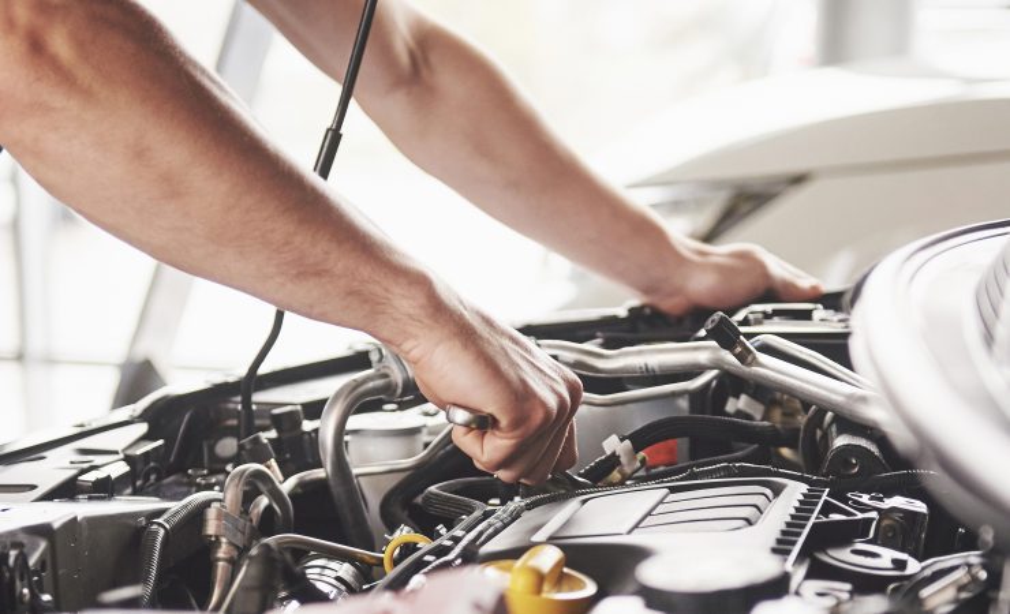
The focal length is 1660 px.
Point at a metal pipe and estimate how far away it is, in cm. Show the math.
Pixel: (725, 363)
Edges: (539, 344), (875, 399)
Span in the image = √((875 − 539)² + (399 − 344)²) = 340 px
Actual span ≈ 27.3 cm
Depth = focal length × actual span ÷ span in the image = 1660 × 27.3 ÷ 340 = 133.3 cm
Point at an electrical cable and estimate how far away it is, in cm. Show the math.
Pixel: (694, 431)
Edges: (579, 472), (797, 431)
Span in the image = √((797 − 579)² + (472 − 431)²) = 222 px
Actual span ≈ 17.5 cm
Depth = focal length × actual span ÷ span in the image = 1660 × 17.5 ÷ 222 = 130.9 cm
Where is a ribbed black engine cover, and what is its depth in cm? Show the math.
Pixel: (666, 525)
Edges: (481, 550), (819, 506)
Span in the image = √((819 − 481)² + (550 − 506)²) = 341 px
Actual span ≈ 22.5 cm
Depth = focal length × actual span ÷ span in the image = 1660 × 22.5 ÷ 341 = 109.5 cm
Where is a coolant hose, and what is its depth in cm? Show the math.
Pixel: (339, 453)
Edges: (344, 539), (358, 374)
Span in the image = √((358 − 344)² + (539 − 374)²) = 166 px
Actual span ≈ 12.6 cm
Depth = focal length × actual span ÷ span in the image = 1660 × 12.6 ÷ 166 = 126.0 cm
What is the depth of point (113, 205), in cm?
116.0
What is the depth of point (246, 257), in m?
1.168
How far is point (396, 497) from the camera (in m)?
1.301
